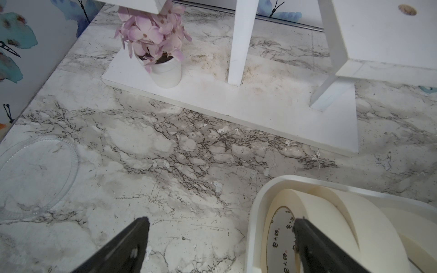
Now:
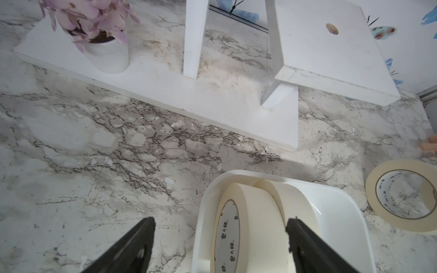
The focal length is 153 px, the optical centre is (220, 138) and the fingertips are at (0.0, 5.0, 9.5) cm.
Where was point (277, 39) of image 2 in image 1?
[337, 32]
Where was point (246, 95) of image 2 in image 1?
[292, 97]
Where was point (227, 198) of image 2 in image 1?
[278, 204]
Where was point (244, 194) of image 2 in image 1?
[302, 202]
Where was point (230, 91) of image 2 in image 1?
[275, 94]
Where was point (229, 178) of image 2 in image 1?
[281, 184]
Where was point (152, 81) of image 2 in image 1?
[201, 91]
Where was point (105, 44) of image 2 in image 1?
[165, 64]
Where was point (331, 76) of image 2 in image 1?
[412, 64]
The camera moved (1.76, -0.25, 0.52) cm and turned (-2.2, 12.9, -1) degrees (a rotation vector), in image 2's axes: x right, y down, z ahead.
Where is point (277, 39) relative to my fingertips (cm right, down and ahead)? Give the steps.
Same point in image 1: (337, 32)
Lens distortion: small
Corrected for the turn = (337, 32) rotated by (2.2, -12.9, 1) degrees = (293, 39)
Shift in x = 293 - 277 = 16 px
Pixels from centre = 293 - 220 = 73 px
Depth = (focal length × move right - pixels from centre × move ahead) / shift = (153 × 1.76 - 73 × 0.52) / 16 = (269.28 - 37.96) / 16 = 231.32 / 16 = 14.5 cm
Right of the camera ≈ 5.4 cm
Down from the camera ≈ -8.9 cm
Offset = (right, down, depth) - fingertips = (5.4, -8.9, 14.5) - (0.0, 5.0, 9.5) = (5.4, -13.9, 5.0) cm
Is that point where the fingertips would close? no
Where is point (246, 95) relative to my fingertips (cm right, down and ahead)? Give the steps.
Same point in image 1: (292, 97)
Lens distortion: small
Corrected for the turn = (292, 97) rotated by (2.2, -12.9, 1) degrees = (255, 95)
Shift in x = 255 - 246 = 9 px, too small to triangulate
Depth by eye ≈ 30.0 cm
Right of the camera ≈ 5.0 cm
Down from the camera ≈ -8.0 cm
Offset = (right, down, depth) - fingertips = (5.0, -8.0, 30.0) - (0.0, 5.0, 9.5) = (5.0, -13.0, 20.5) cm
Is that point where the fingertips would close? no
